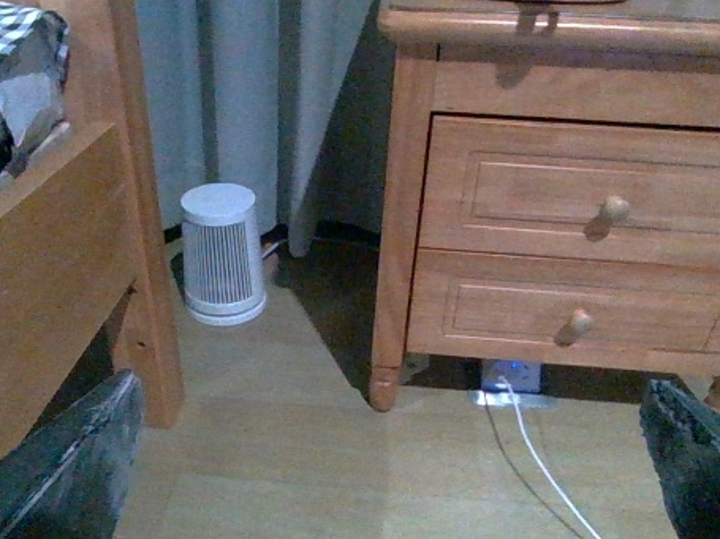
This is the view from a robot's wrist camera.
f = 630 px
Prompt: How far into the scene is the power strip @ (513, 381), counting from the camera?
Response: Along the camera's viewing axis, the power strip @ (513, 381) is 83.7 cm out.

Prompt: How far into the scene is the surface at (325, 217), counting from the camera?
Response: Along the camera's viewing axis, the surface at (325, 217) is 98.3 cm out.

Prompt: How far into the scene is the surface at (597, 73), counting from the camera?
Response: Along the camera's viewing axis, the surface at (597, 73) is 56.4 cm out.

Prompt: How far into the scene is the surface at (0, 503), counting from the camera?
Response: Along the camera's viewing axis, the surface at (0, 503) is 6.8 cm out.

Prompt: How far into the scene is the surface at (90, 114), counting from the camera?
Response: Along the camera's viewing axis, the surface at (90, 114) is 54.1 cm out.

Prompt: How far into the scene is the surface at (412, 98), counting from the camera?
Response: Along the camera's viewing axis, the surface at (412, 98) is 58.9 cm out.

